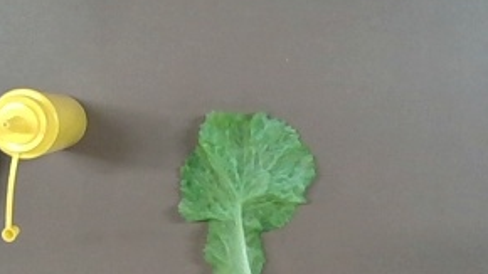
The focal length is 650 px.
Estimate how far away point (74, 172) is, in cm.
58.7
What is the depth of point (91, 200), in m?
0.591
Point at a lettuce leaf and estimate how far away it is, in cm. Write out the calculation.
Pixel: (249, 168)
Endpoints: (210, 263), (272, 117)
Apparent size = sqrt((272 - 210)**2 + (263 - 117)**2) = 159 px
Real size ~ 13.9 cm
Distance from the camera = focal length * real size / apparent size = 650 * 13.9 / 159 = 56.8 cm
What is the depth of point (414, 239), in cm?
59.3
